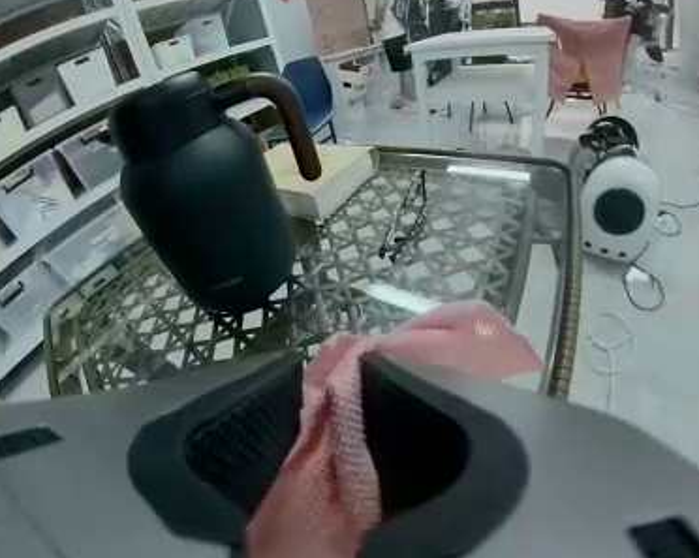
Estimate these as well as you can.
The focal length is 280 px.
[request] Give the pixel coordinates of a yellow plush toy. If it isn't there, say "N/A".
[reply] N/A
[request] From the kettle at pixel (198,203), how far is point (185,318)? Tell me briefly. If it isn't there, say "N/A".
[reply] The 3D distance between the kettle at pixel (198,203) and point (185,318) comes to 17.4 centimeters.
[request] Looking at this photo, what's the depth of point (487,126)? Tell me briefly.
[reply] Along the camera's viewing axis, point (487,126) is 199.4 centimeters out.
